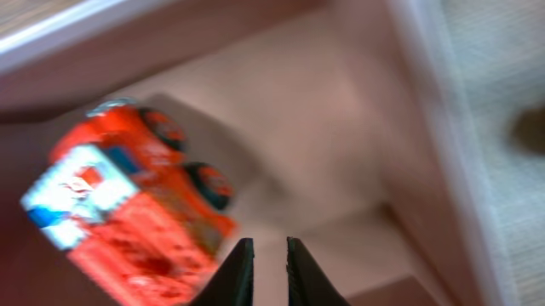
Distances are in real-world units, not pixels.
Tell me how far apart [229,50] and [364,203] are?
0.130 m

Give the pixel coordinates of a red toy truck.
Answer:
(128,213)

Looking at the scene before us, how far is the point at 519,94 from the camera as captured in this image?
17.3 cm

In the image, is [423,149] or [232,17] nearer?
[232,17]

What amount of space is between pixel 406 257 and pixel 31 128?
0.837ft

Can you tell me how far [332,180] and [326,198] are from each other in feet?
0.041

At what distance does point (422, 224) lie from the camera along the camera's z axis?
185mm

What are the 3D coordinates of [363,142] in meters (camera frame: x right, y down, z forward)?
(0.057, -0.007, 0.176)

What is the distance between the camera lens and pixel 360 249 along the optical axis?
18.7 cm

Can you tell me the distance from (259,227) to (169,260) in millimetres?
71

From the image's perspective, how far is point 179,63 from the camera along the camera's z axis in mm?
165

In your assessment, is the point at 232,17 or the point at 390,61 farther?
the point at 390,61

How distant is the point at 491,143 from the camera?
0.581ft

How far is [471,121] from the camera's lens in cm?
17.5

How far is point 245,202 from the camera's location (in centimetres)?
18.1

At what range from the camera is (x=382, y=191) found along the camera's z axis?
0.595 ft

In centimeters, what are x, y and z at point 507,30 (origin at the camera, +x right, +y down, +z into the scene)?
(14.3, -7.6, 16.7)
